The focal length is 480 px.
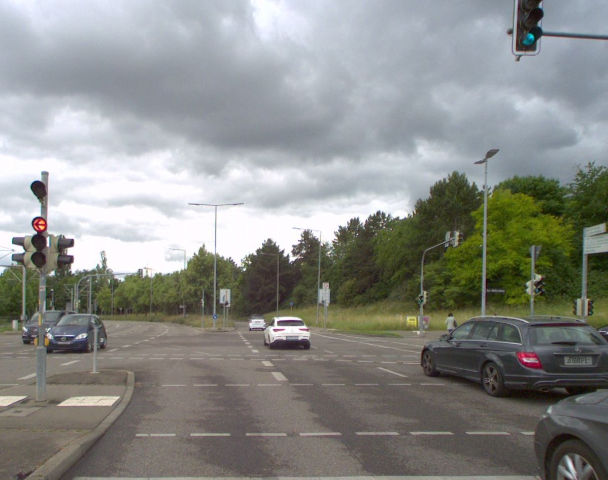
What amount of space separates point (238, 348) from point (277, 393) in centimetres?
1255

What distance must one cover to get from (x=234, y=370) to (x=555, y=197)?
61.2 m

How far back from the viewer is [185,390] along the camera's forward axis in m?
8.77

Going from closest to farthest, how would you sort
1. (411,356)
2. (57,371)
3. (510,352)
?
(510,352), (57,371), (411,356)

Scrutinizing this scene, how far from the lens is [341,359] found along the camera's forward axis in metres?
15.5

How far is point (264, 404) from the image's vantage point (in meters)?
7.54

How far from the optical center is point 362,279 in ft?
245

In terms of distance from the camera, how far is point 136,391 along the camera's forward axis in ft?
28.3

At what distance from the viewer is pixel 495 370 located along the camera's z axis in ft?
29.7

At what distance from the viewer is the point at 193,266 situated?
62.5 m

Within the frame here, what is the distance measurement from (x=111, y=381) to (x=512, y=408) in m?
7.58

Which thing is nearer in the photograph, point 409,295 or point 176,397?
point 176,397

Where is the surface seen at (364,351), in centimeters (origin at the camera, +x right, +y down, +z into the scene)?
(235, 450, 1968)

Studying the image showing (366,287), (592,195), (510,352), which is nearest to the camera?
(510,352)

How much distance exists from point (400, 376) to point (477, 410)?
3963 mm

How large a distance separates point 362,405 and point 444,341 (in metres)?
4.03

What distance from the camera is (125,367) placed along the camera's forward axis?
1252cm

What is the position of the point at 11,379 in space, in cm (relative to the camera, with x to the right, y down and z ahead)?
(-675, 312, 973)

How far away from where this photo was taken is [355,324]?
44062mm

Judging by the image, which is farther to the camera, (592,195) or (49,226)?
(592,195)

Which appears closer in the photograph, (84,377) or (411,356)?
(84,377)

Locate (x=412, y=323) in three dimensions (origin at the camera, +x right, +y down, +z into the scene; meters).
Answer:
(8.30, 6.70, 39.47)

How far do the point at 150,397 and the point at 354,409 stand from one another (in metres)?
3.58
